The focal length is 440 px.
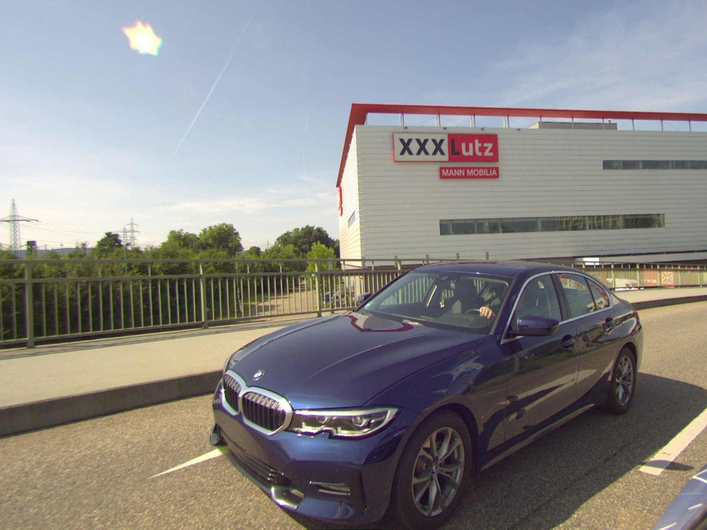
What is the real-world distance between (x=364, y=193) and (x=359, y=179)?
7.15 feet

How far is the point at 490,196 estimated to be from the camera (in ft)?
237

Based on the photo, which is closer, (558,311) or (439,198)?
(558,311)

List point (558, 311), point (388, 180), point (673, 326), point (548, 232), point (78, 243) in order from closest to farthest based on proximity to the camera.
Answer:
1. point (558, 311)
2. point (673, 326)
3. point (78, 243)
4. point (388, 180)
5. point (548, 232)

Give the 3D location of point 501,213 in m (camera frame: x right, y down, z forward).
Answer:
(24.71, -8.20, 72.50)

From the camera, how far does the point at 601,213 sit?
75977 mm

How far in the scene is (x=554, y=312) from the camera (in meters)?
3.91

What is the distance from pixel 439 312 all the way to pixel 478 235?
69.8 metres

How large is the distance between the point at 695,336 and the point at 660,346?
6.28ft

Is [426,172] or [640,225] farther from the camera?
[640,225]

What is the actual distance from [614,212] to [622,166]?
804 centimetres

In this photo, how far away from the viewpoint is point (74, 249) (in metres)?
26.5

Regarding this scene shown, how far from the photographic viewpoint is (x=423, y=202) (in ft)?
229

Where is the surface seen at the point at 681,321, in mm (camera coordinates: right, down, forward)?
(7628, 1270, 10185)

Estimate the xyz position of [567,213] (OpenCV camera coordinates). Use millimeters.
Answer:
(36803, -8532, 74903)

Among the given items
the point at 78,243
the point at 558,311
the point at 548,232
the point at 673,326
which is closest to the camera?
the point at 558,311

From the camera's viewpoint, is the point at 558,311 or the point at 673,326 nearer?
the point at 558,311

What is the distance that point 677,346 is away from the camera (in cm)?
737

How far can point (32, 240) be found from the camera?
28026 millimetres

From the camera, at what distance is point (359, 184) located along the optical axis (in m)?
67.8

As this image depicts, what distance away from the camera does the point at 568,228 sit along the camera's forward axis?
245 feet

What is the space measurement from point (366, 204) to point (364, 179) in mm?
3715

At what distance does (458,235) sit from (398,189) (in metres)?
12.2
